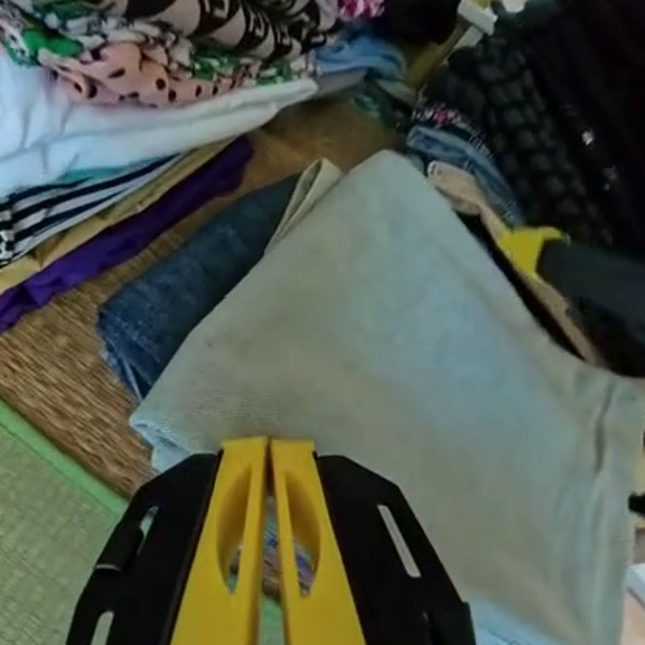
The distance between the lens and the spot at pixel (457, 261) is 40.9 centimeters.
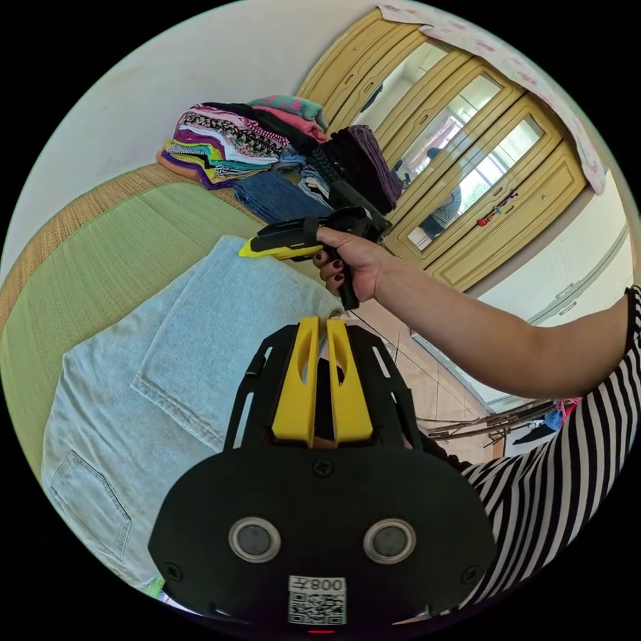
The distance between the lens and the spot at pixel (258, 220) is 59.0 centimeters.
